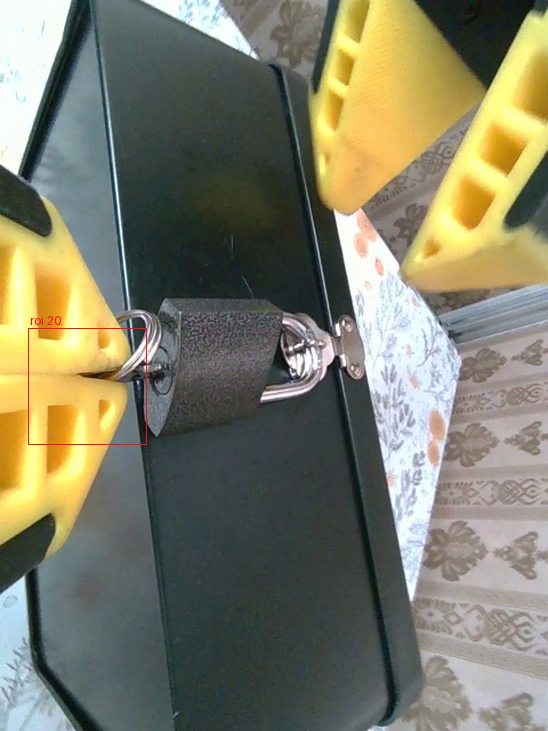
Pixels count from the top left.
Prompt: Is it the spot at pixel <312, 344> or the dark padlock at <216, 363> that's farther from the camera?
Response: spot at pixel <312, 344>

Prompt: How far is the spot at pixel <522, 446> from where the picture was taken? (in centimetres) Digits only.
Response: 51.5

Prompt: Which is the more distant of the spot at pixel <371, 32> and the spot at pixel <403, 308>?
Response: spot at pixel <403, 308>

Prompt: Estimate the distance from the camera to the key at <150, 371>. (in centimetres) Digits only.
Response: 9.9

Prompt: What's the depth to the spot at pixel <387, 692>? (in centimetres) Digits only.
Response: 13.7

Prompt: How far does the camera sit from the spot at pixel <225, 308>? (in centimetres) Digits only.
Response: 10.2

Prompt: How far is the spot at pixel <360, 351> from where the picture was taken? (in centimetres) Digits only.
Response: 16.0

